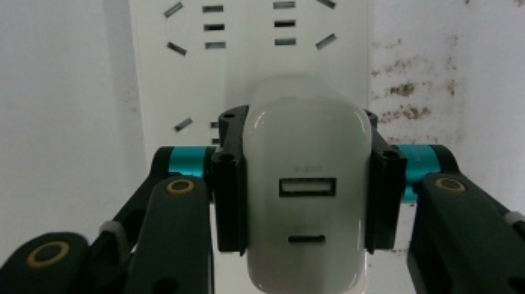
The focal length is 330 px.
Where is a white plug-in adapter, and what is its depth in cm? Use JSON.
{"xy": [307, 131], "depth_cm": 7.7}
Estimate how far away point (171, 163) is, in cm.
8.4
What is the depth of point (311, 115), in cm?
7.6
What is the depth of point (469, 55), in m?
0.141
